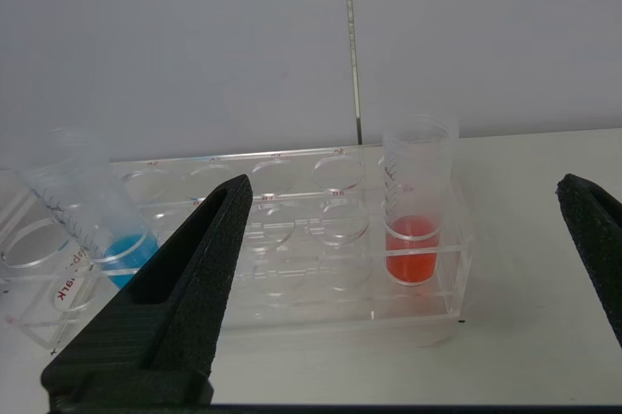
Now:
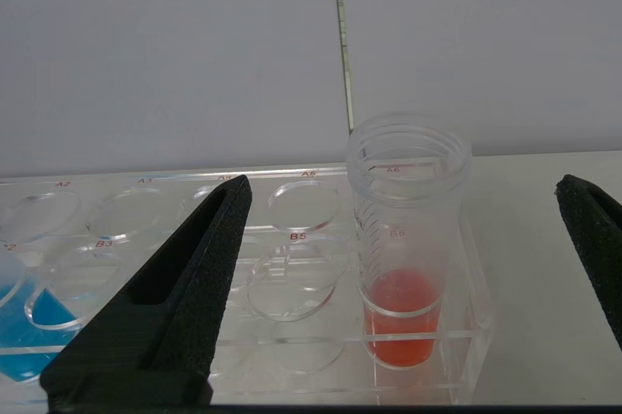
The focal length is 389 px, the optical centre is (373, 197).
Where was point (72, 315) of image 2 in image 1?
hidden
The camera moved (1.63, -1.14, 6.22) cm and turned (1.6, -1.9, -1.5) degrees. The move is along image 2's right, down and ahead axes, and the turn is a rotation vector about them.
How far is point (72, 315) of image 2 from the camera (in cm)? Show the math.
Same point in image 1: hidden, so can't triangulate
Depth by eye ≈ 16.6 cm
